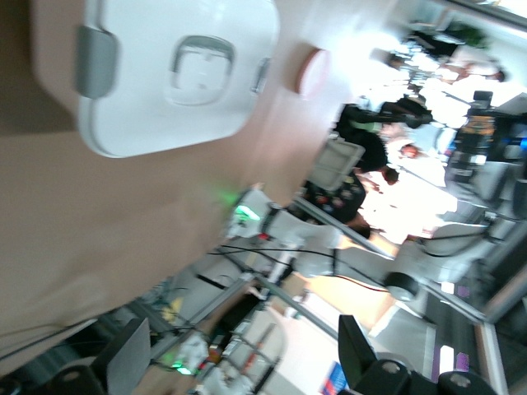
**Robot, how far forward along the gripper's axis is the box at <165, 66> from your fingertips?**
Roughly 23.4 centimetres.

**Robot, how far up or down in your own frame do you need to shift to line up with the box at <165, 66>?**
Moving 20.4 centimetres up aligns it.

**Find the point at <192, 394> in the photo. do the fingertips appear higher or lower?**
In the photo, the fingertips appear higher than the point at <192, 394>.

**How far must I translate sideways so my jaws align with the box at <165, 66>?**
Something like 11.1 centimetres to the left.

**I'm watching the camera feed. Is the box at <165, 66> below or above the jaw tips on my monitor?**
In the picture, the box at <165, 66> is above the jaw tips.

